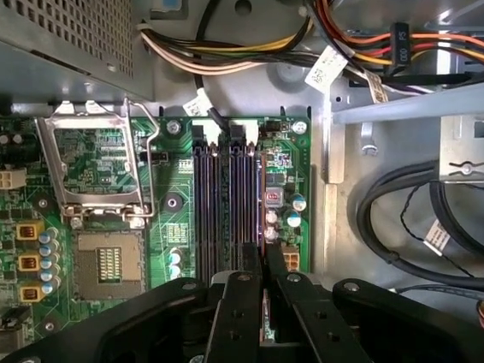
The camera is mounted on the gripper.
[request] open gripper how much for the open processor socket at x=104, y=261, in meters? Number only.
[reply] 0.040
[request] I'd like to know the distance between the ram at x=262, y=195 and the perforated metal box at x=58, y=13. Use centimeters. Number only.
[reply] 13.3
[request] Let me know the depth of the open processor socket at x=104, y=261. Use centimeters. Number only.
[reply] 19.8
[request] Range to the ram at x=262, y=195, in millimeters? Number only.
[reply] 192
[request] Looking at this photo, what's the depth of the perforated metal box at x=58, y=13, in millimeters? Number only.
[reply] 90
